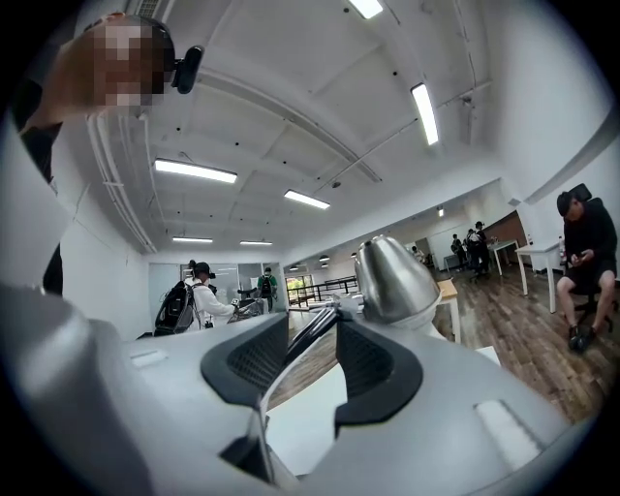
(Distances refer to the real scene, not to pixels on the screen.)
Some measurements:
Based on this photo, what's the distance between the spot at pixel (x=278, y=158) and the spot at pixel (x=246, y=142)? 0.73 metres.
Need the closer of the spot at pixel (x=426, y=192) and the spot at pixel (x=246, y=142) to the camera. The spot at pixel (x=246, y=142).
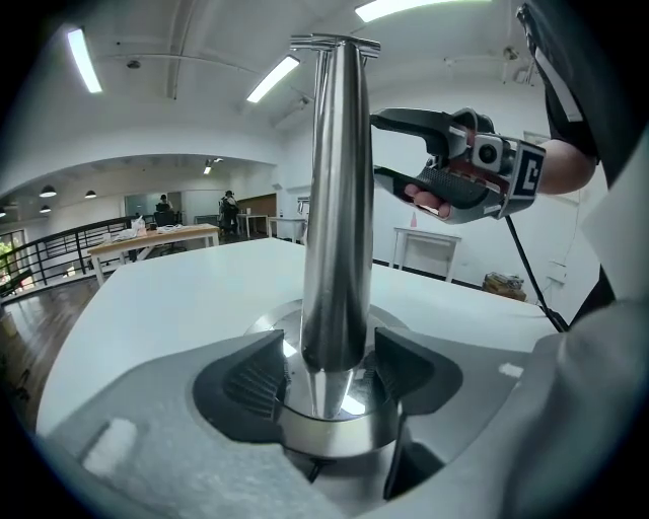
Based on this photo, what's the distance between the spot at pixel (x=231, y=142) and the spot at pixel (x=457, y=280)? 5.16 metres.
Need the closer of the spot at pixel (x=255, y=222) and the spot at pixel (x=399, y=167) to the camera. The spot at pixel (x=399, y=167).
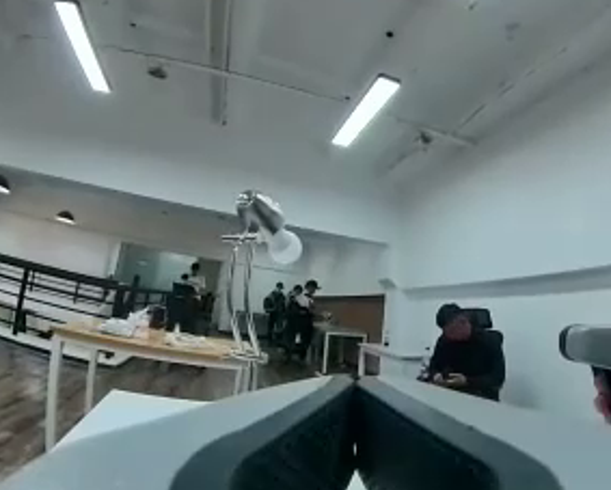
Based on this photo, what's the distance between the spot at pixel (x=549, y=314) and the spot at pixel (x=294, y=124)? 3.65 metres.
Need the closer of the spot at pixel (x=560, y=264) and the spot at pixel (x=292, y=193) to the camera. The spot at pixel (x=560, y=264).
